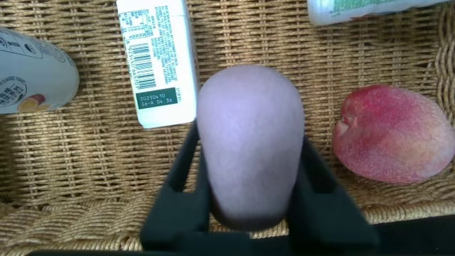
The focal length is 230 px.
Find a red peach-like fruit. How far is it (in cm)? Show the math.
Location: (392, 135)
Opposite edges: (382, 181), (408, 90)
Size in pixels = √((408 − 382)² + (181 − 90)²) = 95 px
Physical size ≈ 6.3 cm
Distance from the camera = focal length × physical size / size in pixels = 230 × 6.3 / 95 = 15.3 cm
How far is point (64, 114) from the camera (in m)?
0.188
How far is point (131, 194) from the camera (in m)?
0.198
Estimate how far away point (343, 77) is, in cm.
19.7
